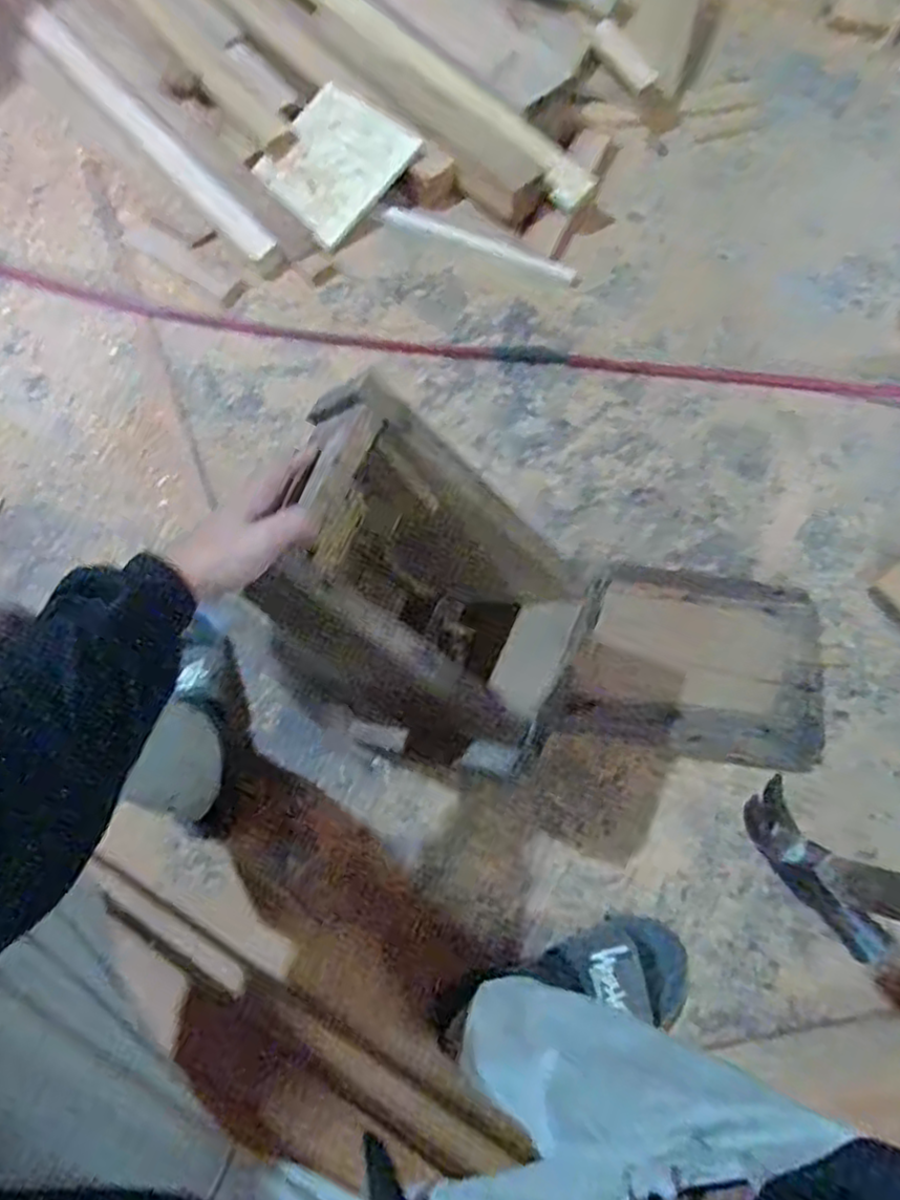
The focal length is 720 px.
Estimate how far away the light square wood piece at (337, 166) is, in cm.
103.4
